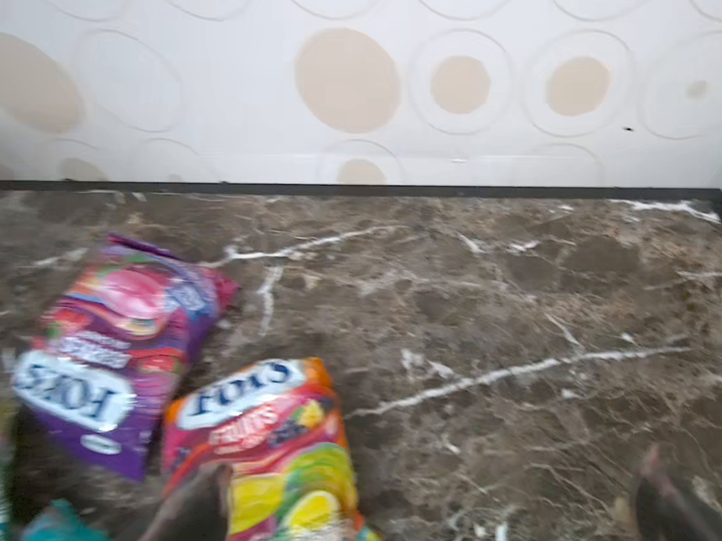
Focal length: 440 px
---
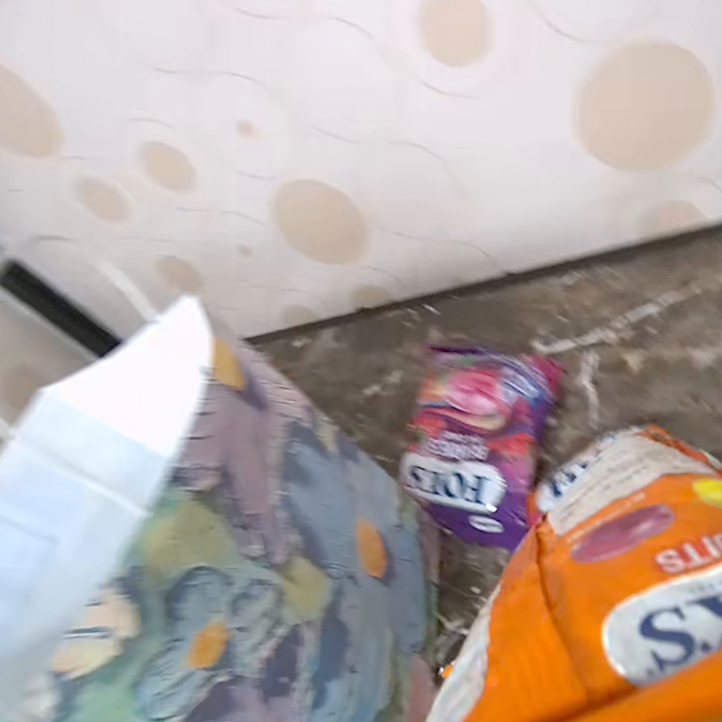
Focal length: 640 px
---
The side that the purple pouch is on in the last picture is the right.
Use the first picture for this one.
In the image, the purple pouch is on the left.
